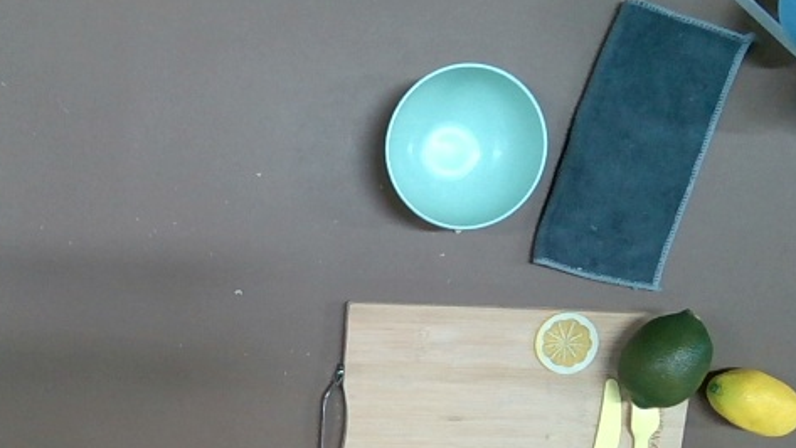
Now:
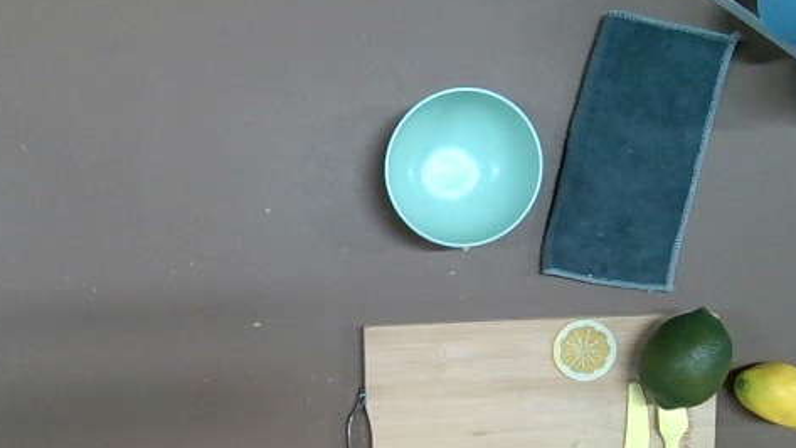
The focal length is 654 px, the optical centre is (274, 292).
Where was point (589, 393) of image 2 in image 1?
[566, 386]
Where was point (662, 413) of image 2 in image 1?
[635, 411]
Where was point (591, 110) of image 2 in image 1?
[598, 99]
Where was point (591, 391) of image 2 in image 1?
[568, 384]
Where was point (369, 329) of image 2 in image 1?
[353, 305]
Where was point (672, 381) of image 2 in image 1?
[651, 381]
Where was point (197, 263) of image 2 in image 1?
[181, 223]
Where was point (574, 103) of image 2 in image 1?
[582, 91]
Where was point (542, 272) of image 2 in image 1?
[533, 261]
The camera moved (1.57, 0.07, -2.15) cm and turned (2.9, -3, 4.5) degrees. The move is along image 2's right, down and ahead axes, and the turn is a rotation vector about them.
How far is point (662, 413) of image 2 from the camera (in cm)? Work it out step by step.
Same point in image 1: (635, 411)
Lens distortion: small
Without the rotation = (635, 411) rotated by (-2.9, 3, -4.5) degrees = (695, 418)
Shift in x = 695 − 662 = 33 px
Pixels from centre = 695 − 274 = 421 px
Depth = (focal length × move right − pixels from centre × move ahead) / shift = (654 × 1.57 − 421 × (-2.15)) / 33 = (1026.78 − (-905.15)) / 33 = 1931.93 / 33 = 58.5 cm
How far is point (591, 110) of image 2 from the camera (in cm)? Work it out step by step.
Same point in image 1: (598, 99)
Lens distortion: small
Without the rotation = (598, 99) rotated by (-2.9, 3, -4.5) degrees = (621, 103)
Shift in x = 621 − 591 = 30 px
Pixels from centre = 621 − 274 = 347 px
Depth = (focal length × move right − pixels from centre × move ahead) / shift = (654 × 1.57 − 347 × (-2.15)) / 30 = (1026.78 − (-746.05)) / 30 = 1772.83 / 30 = 59.1 cm
